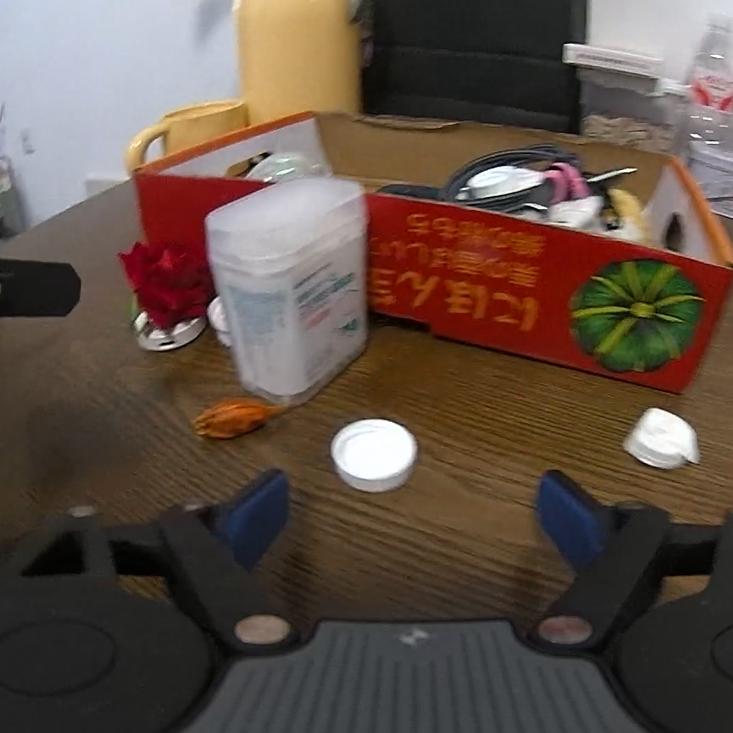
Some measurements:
If this photo were mirrored side-to-side, on which side of centre would the orange-edged box at (x=586, y=302) be: right or left?
=> left
If the orange-edged box at (x=586, y=302) had to be moved to sit on the centre marker, should it go right or left?
=> left
